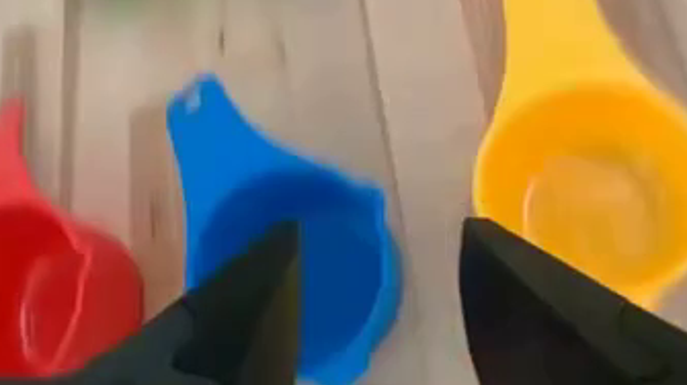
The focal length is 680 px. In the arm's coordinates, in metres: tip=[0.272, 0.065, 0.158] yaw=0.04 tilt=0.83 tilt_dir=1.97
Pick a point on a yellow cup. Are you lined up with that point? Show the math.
Yellow cup: at (601, 181)
Going straight down, the gripper lands at: (512, 347)
Error right in the image ≈ 0.039 m
Error up in the image ≈ 0.058 m
Image right, in the arm's axes = (cos(yaw), sin(yaw)) = (cos(0.04), sin(0.04)) = (0.999, 0.040)
Image up, in the arm's axes = (-sin(yaw), cos(yaw)) = (-0.040, 0.999)
Move = error right × image right + error up × image up = 0.039 × (0.999, 0.040) + 0.058 × (-0.040, 0.999) = (0.037, 0.060) m
Target = tip + move = (0.272, 0.065) + (0.037, 0.060) = (0.309, 0.125) m
Distance to move = √(0.037² + 0.060²) = 0.070 m
Lined up (within 0.02 m)? 0.070 ≥ 0.02, so no
